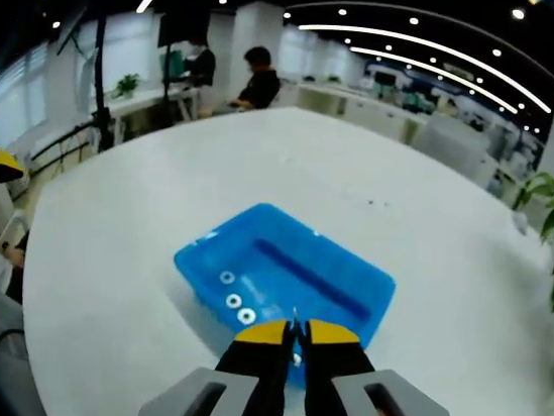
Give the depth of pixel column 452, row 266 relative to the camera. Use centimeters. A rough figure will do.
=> Around 24 centimeters.
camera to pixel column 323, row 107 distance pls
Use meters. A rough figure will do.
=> Around 3.06 meters.
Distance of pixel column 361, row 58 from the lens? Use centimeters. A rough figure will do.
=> Around 434 centimeters.
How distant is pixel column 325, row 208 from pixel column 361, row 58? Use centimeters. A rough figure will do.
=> Around 605 centimeters.
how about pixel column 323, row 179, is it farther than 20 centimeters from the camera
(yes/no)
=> Yes.
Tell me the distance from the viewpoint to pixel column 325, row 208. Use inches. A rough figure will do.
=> Around 13 inches.
